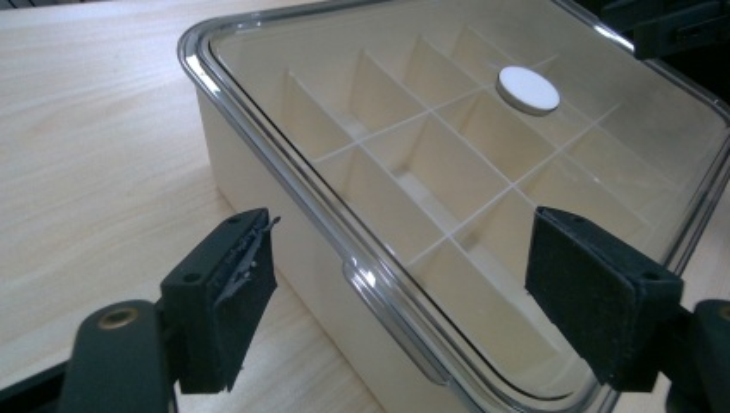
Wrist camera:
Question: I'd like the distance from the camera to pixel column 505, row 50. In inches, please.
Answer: 12.4 inches.

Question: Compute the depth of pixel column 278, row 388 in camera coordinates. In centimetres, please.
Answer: 15.7 centimetres.

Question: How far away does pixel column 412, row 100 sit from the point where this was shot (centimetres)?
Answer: 22.1 centimetres.

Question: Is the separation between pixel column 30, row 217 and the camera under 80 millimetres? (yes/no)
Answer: No.

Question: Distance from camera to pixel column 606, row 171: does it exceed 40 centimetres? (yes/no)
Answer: No.

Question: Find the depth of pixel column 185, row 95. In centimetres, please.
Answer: 23.9 centimetres.

